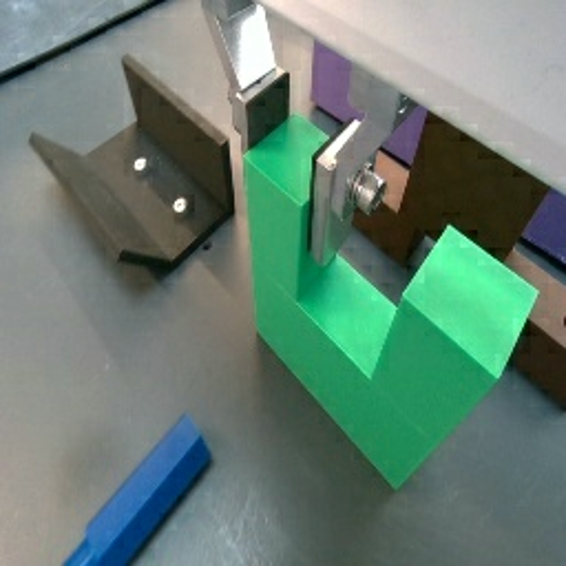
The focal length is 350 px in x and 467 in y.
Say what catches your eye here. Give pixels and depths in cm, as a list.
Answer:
- dark fixture [144,180]: 26.5 cm

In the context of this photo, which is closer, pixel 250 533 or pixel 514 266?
pixel 250 533

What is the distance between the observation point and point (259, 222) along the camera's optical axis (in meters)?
0.153

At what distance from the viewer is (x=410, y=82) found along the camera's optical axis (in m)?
0.070

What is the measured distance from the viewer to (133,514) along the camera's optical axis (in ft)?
0.490

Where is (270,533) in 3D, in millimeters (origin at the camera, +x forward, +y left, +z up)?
(163, 3, -89)

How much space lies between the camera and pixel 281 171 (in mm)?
134

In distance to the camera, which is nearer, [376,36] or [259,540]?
[376,36]

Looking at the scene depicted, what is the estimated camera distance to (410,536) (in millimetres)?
162

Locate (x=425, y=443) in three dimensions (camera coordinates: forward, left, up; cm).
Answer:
(13.6, -5.9, -4.8)

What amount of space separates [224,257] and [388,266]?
111 mm

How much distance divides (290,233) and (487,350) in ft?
0.244

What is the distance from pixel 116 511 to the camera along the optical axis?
5.88 inches

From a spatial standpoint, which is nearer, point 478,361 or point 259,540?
point 478,361

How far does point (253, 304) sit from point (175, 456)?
0.280ft

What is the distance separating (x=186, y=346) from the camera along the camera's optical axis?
0.208m

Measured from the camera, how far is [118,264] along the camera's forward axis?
236mm

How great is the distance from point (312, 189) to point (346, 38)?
0.174ft
